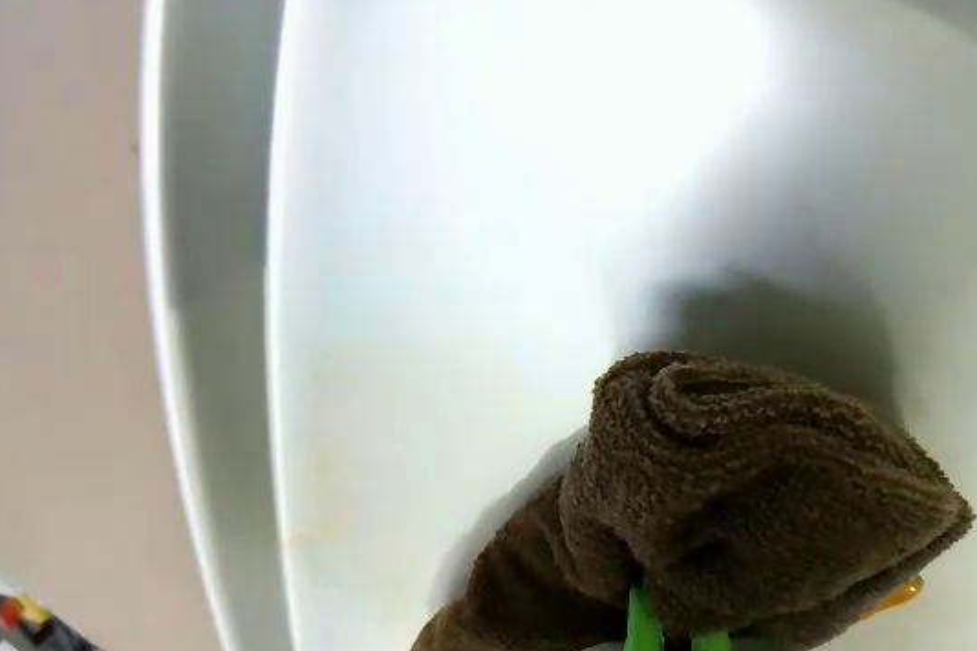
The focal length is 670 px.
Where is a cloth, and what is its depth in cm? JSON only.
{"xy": [736, 485], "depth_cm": 10.7}
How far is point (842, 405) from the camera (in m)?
0.10
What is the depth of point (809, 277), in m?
0.12
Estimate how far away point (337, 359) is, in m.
0.16
